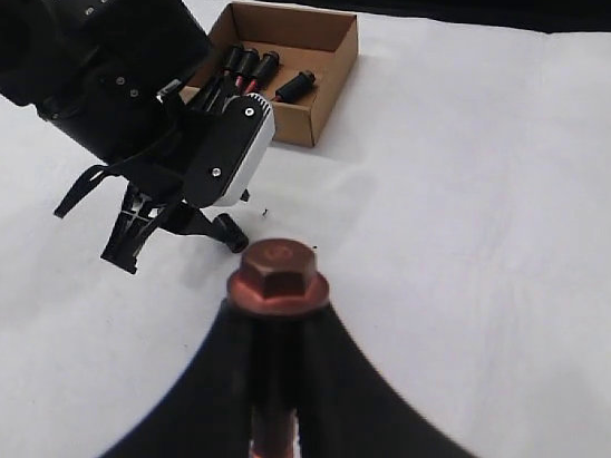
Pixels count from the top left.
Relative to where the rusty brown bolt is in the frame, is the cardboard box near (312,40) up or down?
Up
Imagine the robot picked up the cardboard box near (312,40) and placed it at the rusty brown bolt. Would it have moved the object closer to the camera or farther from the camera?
Closer
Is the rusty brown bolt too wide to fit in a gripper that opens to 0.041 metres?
No
